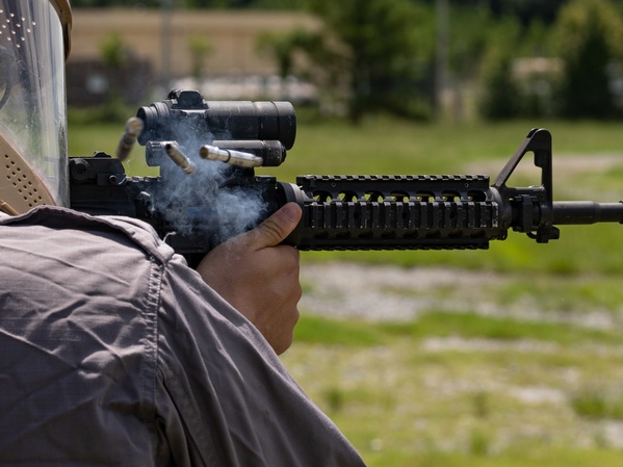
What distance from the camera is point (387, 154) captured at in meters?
28.4

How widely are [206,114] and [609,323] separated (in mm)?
8956

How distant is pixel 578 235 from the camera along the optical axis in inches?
630

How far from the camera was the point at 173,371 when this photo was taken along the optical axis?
1637 millimetres

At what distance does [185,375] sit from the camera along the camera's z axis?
1.65 m

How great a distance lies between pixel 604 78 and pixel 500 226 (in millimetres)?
49406

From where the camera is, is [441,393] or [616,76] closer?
[441,393]

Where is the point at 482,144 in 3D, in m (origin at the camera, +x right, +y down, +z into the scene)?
(4.67, -2.45, 34.98)

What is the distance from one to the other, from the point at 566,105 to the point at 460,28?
21.1 metres

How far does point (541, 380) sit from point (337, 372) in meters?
1.40

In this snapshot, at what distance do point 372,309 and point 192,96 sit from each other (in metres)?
9.11

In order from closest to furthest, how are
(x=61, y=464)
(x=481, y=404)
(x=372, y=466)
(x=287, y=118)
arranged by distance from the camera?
1. (x=61, y=464)
2. (x=287, y=118)
3. (x=372, y=466)
4. (x=481, y=404)

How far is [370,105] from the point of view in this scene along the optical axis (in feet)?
165

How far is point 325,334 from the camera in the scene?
1003 cm

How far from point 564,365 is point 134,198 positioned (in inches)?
280

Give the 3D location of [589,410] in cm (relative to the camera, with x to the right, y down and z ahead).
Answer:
(171, 109, 793)

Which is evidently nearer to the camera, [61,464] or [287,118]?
[61,464]

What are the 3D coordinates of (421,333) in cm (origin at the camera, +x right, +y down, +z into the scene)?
(90, 81, 1038)

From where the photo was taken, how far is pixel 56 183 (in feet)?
7.67

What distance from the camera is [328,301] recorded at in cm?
1193

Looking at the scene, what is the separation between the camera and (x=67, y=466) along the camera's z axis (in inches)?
62.2

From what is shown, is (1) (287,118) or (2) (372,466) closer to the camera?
(1) (287,118)

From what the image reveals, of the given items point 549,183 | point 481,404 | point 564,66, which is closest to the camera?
point 549,183
